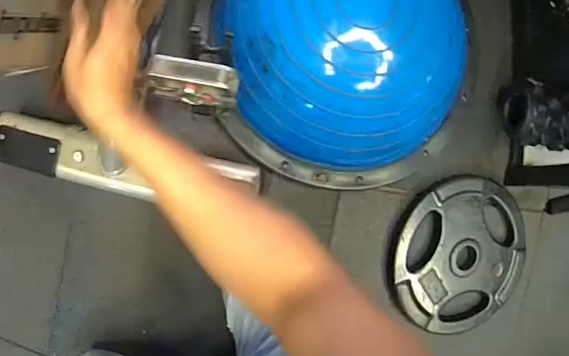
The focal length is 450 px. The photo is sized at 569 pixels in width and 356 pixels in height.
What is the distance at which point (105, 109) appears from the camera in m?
0.378

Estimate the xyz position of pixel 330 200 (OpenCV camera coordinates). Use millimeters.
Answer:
(89, 44, 850)

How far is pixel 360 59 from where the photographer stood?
2.242 feet

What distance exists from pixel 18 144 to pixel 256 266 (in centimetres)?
58.9

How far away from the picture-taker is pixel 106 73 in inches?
14.65

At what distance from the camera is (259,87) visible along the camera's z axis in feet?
2.314

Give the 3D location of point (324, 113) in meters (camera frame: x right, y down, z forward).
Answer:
(0.067, -0.102, 0.720)

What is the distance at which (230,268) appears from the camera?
378 mm

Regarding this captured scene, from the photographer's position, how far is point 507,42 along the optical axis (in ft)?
2.988

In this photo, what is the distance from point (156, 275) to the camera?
816mm

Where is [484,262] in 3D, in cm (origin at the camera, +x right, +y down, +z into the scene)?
(41.9, 18.4, 84.7)

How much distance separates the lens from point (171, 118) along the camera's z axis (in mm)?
834

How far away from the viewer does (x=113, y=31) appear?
373 millimetres
